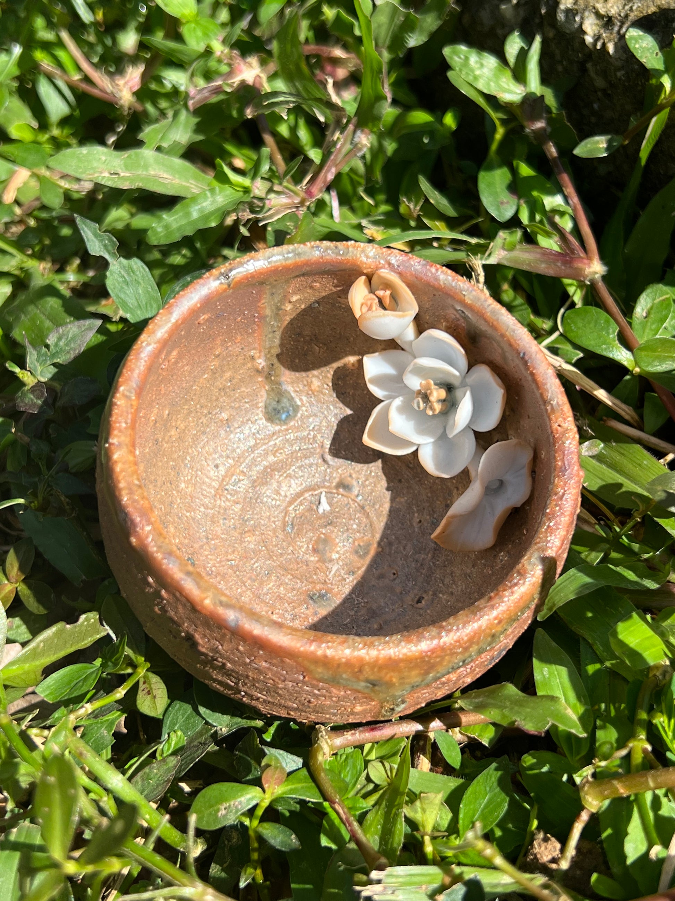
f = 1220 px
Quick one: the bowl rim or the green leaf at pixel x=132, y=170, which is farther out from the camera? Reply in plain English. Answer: I'd go with the green leaf.
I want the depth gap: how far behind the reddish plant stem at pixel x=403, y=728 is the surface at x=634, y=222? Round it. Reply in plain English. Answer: The surface at x=634, y=222 is 6 cm farther back.
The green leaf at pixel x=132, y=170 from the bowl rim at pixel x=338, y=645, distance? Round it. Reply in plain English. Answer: It comes to 14 cm.
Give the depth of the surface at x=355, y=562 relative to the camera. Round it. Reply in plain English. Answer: Roughly 29 cm from the viewpoint.
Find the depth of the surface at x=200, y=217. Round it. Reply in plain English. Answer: The depth is 30 cm.
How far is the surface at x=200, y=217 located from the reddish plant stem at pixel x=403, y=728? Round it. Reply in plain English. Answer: About 13 cm.
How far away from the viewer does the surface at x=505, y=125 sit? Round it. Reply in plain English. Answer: The camera is 31 cm from the surface at x=505, y=125.
